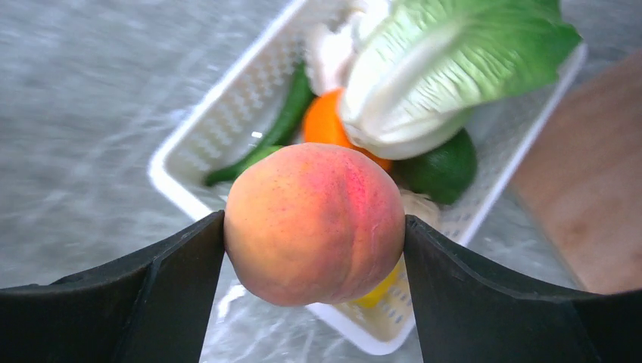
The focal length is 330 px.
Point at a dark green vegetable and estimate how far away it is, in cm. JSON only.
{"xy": [277, 136], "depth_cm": 29.0}
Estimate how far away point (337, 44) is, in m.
0.290
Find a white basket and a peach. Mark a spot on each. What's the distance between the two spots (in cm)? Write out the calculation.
White basket: pixel (232, 116), depth ≈ 27.2 cm
Peach: pixel (315, 223), depth ≈ 11.7 cm
Offset in the image plane ≈ 10.0 cm
Depth offset = 27.2 - 11.7 = 15.5 cm
Total distance = √(offset in the image plane² + depth offset²) = √(10.0² + 15.5²) = 18.4 cm
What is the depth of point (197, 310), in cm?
11.3
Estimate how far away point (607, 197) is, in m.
0.316
